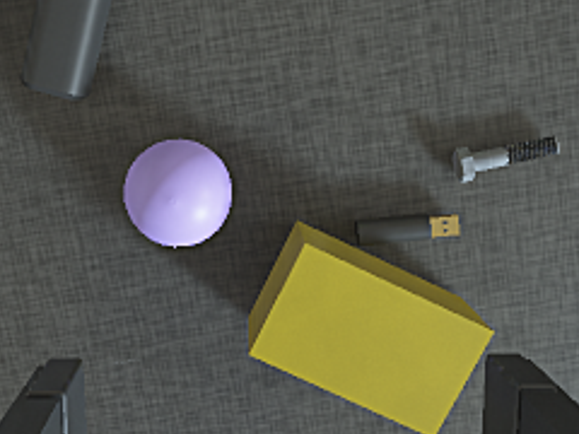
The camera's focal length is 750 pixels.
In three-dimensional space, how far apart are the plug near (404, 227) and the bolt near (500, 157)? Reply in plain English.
Around 48 millimetres, point to point.
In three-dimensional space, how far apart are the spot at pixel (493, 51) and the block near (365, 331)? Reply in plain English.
Around 127 millimetres, point to point.
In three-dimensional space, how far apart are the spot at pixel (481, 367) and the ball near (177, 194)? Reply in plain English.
Around 161 millimetres, point to point.
